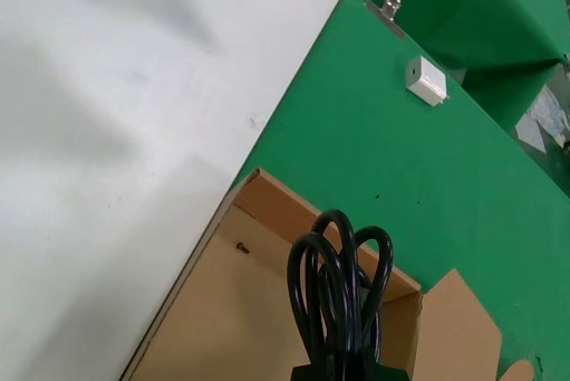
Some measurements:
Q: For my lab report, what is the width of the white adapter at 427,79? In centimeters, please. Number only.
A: 7
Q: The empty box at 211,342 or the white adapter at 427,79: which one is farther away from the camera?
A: white adapter
